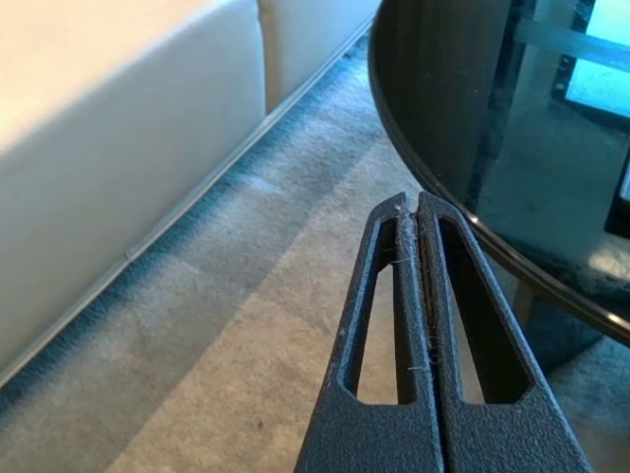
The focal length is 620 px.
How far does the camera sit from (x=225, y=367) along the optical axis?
0.95m

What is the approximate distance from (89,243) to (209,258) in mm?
303

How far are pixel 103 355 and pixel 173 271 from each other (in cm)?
18.8

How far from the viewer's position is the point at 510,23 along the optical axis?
76.0 cm

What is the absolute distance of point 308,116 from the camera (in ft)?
4.58

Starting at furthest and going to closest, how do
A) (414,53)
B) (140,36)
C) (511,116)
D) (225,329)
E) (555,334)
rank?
1. (225,329)
2. (555,334)
3. (140,36)
4. (414,53)
5. (511,116)

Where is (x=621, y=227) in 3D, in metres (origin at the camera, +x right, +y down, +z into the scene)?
(0.263, -0.007, 0.515)

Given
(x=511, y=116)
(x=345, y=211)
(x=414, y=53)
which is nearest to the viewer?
(x=511, y=116)

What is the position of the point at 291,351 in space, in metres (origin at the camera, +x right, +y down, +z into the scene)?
(-0.036, 0.179, 0.964)

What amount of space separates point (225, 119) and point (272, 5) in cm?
19.8

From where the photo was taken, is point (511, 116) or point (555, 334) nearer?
point (511, 116)

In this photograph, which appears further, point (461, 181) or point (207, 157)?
point (207, 157)

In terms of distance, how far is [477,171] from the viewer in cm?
57.1

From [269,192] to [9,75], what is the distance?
572 mm

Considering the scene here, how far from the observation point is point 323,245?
1.12 meters

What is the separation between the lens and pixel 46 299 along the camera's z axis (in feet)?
2.61

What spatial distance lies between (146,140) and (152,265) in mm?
311

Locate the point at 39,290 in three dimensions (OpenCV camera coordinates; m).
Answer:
(-0.333, 0.067, 0.775)

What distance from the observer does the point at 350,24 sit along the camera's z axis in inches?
51.22

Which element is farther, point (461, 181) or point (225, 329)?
point (225, 329)

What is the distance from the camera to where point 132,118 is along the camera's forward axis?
0.81 m

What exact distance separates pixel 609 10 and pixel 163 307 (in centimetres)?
79.2

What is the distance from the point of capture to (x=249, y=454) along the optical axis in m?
0.85
